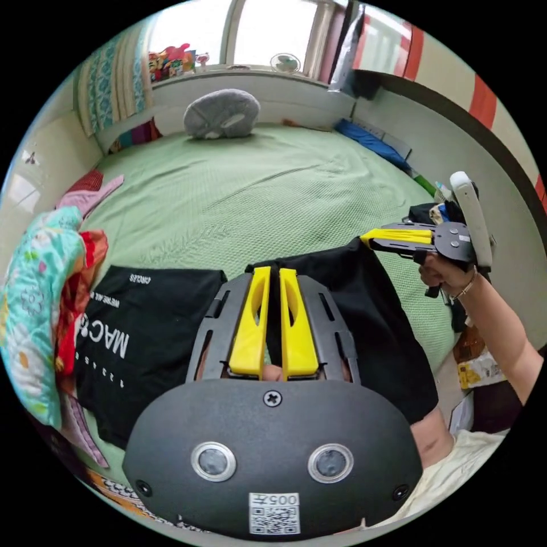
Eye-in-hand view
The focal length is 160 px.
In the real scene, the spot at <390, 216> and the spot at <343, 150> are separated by 62.2 cm, point to point.
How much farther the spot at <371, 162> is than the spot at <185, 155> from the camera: 17.8 cm.
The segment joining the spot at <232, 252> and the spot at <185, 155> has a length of 61.7 cm.
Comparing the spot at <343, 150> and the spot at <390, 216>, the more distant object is the spot at <343, 150>.
